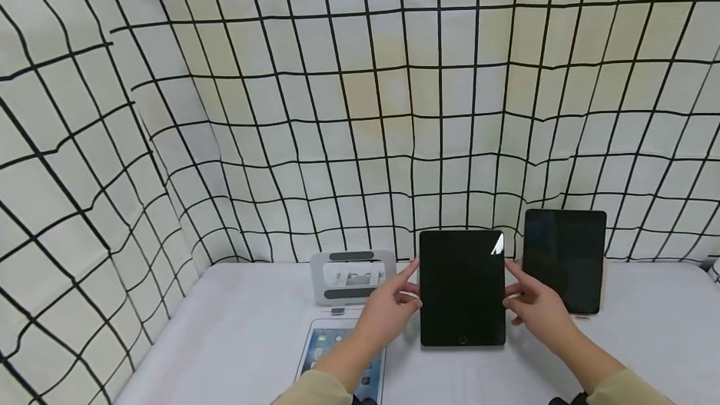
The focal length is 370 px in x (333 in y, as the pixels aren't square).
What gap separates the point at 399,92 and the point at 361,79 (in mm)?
61

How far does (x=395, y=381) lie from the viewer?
571 millimetres

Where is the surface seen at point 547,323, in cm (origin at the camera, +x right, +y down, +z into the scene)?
(25.2, 18.1, 48.9)

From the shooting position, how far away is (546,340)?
0.48m

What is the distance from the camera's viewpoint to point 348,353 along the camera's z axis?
1.583 ft

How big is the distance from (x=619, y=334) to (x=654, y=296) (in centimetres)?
12.1

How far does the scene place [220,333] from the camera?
67.6 centimetres

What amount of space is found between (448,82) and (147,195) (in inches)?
19.28

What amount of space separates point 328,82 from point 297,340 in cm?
46.3

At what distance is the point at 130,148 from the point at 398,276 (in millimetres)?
428

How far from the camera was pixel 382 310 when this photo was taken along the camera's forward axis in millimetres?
534

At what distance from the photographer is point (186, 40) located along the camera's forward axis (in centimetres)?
57.8

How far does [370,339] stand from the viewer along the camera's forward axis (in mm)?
503

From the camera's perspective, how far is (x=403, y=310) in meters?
0.55

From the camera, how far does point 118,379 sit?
0.60m

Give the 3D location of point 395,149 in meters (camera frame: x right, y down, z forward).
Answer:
(0.061, -0.103, 0.642)

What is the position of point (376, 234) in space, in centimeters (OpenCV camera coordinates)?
(3.4, 6.9, 75.7)
